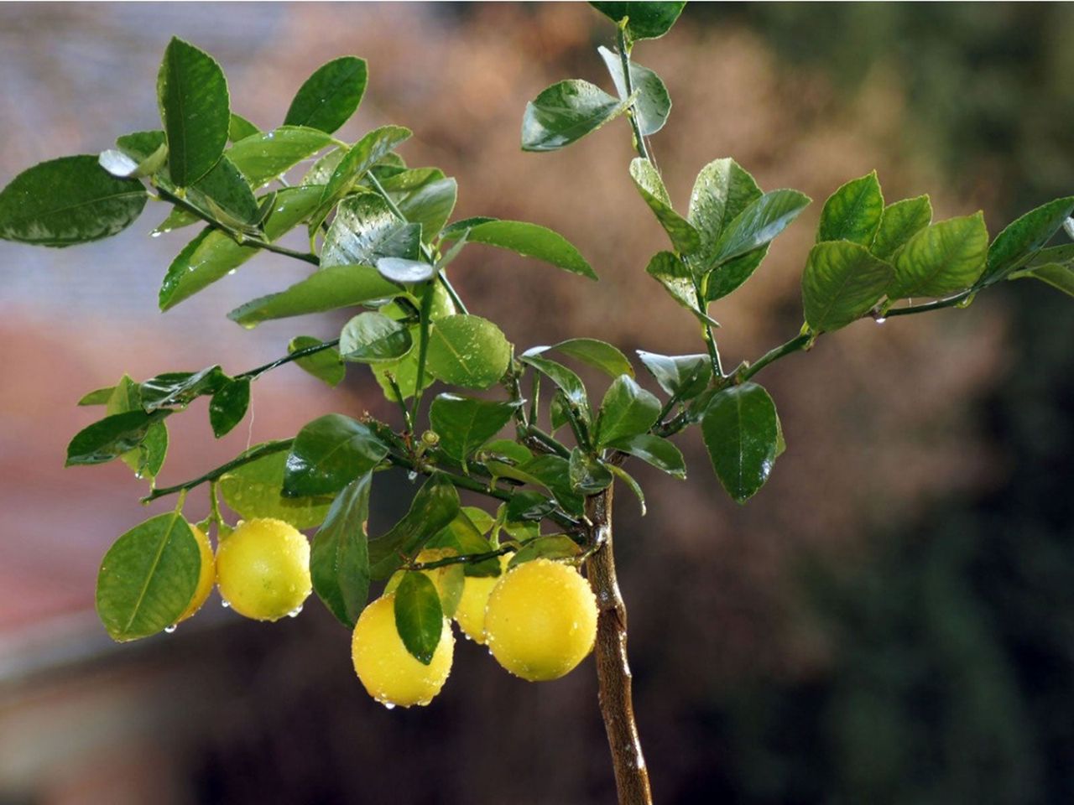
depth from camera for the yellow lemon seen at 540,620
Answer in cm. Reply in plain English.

In this image, the depth of the yellow lemon seen at 540,620 is roughly 97.2 cm.

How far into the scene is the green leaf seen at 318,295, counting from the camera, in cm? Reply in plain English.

The z-distance from the camera to the green leaf seen at 318,295 is 87.2 cm.

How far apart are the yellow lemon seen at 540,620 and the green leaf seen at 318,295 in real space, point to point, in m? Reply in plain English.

In the real scene, the yellow lemon seen at 540,620 and the green leaf seen at 318,295 are separated by 0.224 m, point to point.

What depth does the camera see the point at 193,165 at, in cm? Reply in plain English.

The depth of the point at 193,165 is 89.8 cm.

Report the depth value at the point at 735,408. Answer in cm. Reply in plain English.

Along the camera's viewing axis, the point at 735,408 is 97.1 cm out.

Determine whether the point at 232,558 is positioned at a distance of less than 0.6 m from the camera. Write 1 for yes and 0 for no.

0

